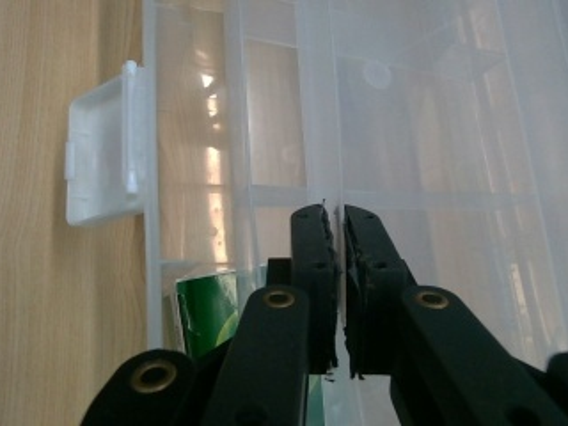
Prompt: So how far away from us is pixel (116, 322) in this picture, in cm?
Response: 23.7

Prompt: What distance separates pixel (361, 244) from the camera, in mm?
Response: 86

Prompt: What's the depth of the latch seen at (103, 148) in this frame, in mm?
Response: 189

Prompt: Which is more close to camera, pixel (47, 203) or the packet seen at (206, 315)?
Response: packet seen at (206, 315)

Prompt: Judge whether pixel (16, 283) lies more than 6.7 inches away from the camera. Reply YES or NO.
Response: YES.

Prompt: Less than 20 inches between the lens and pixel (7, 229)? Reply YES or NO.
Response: YES.

